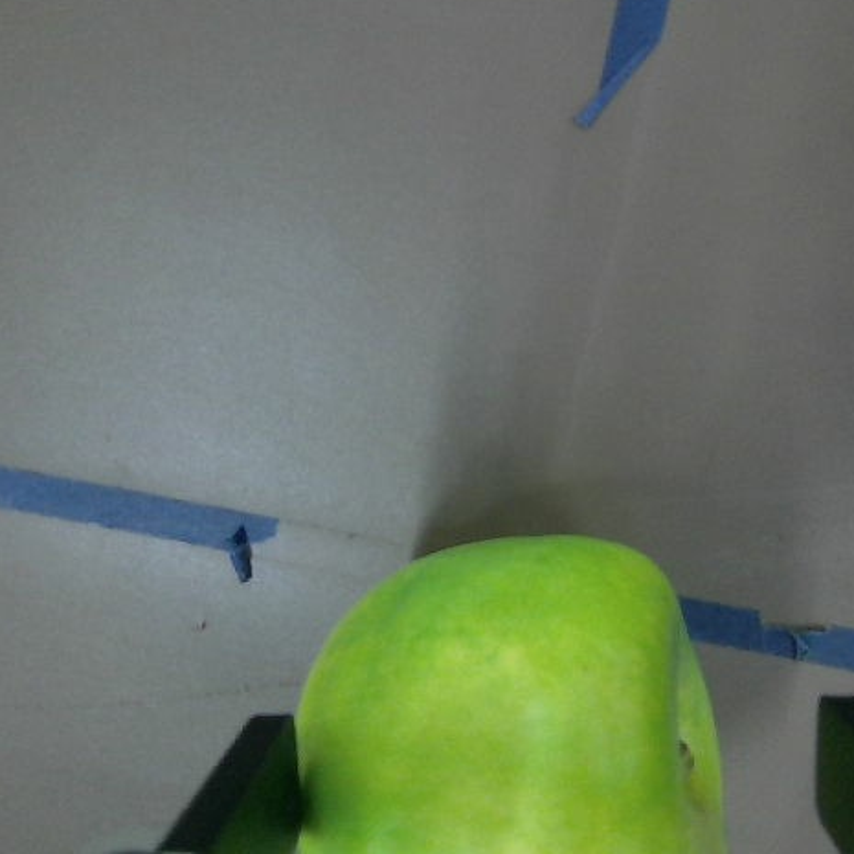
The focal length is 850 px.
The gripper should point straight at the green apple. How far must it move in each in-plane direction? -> You'd go 0.9cm to the left and 1.2cm up.
